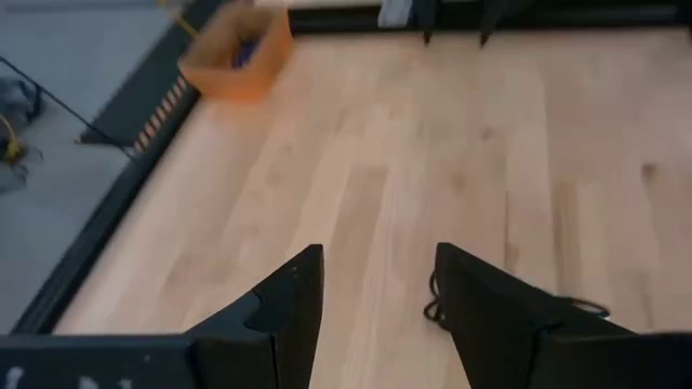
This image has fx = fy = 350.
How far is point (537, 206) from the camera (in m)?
0.383
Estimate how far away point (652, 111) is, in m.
0.425
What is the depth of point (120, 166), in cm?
176.4
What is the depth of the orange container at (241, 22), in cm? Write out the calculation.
True size ≈ 15.3 cm
Edge pixels: (206, 25), (277, 75)
Size in pixels = √((277 − 206)² + (75 − 25)²) = 87 px
Distance from the camera = focal length × true size ÷ size in pixels = 350 × 15.3 ÷ 87 = 61.6 cm
